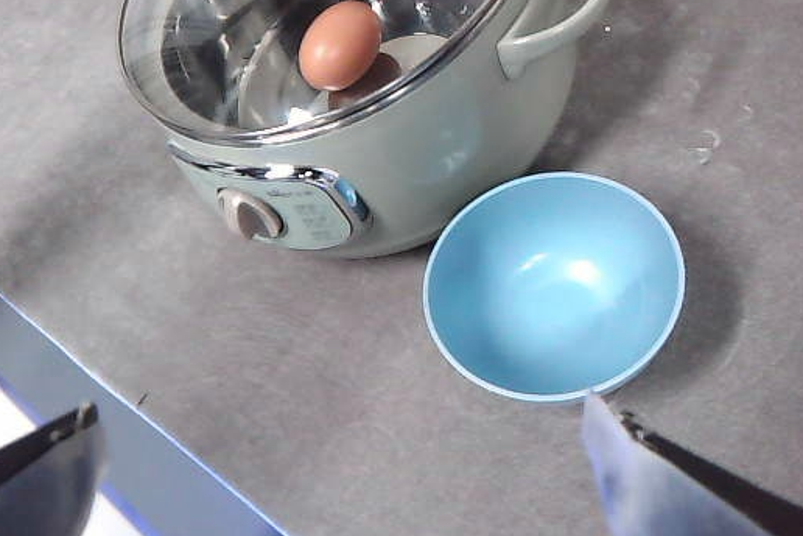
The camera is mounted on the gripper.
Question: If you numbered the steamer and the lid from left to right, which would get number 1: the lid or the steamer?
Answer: the lid

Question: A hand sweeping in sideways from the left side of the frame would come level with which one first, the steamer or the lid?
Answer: the lid

